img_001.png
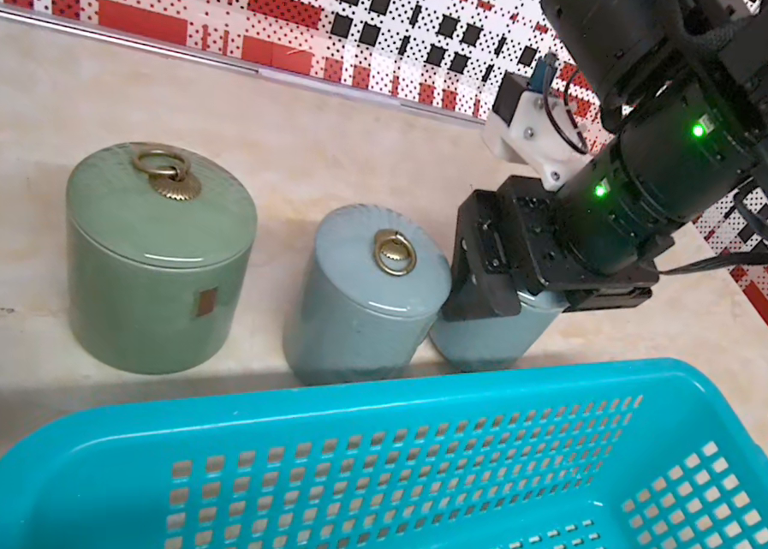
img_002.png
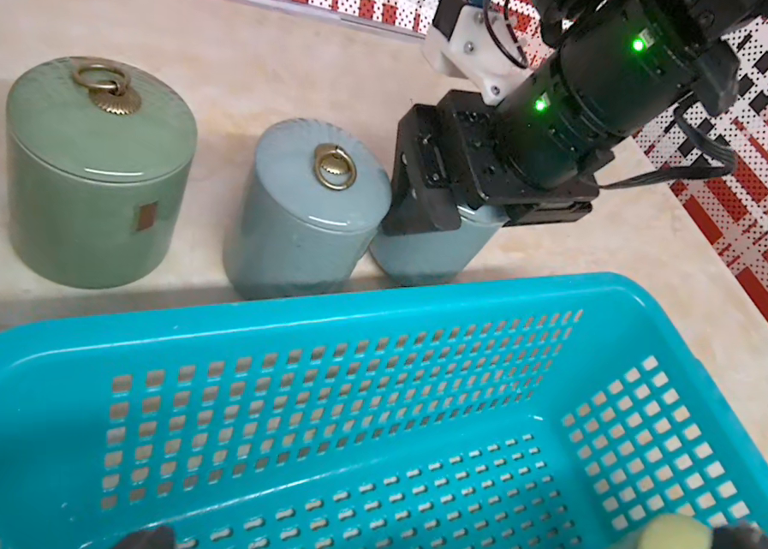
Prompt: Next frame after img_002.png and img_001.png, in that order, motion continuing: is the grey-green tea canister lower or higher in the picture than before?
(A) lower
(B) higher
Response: A

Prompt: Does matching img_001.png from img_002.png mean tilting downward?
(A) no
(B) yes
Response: A

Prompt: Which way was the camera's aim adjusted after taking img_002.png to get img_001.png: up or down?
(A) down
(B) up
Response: B

